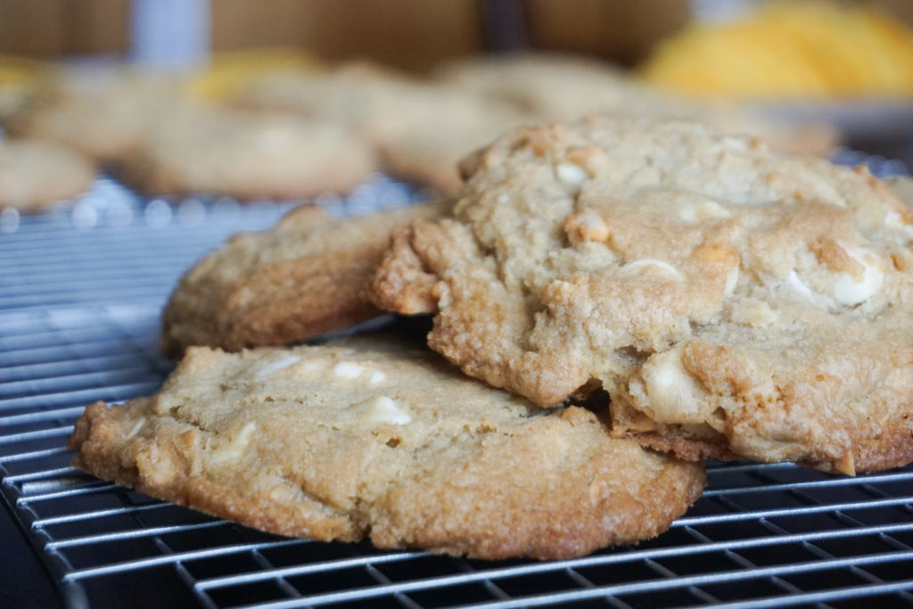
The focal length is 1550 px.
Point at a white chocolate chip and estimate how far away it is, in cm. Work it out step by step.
Position in the image: (672, 390)
Endpoints: (652, 355), (691, 422)
Size in the image = sqrt((691 - 652)^2 + (422 - 355)^2) = 78 px
Real size: about 1.0 cm
Distance from the camera = focal length * real size / size in the image = 1550 * 1.0 / 78 = 19.9 cm
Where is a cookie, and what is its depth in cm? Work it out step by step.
Position in the image: (384, 456)
Endpoints: (78, 420), (699, 493)
Size in the image = sqrt((699 - 78)^2 + (493 - 420)^2) = 625 px
Real size: about 8.2 cm
Distance from the camera = focal length * real size / size in the image = 1550 * 8.2 / 625 = 20.3 cm
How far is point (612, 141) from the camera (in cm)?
24.4
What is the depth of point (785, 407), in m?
0.199
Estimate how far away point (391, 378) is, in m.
0.218
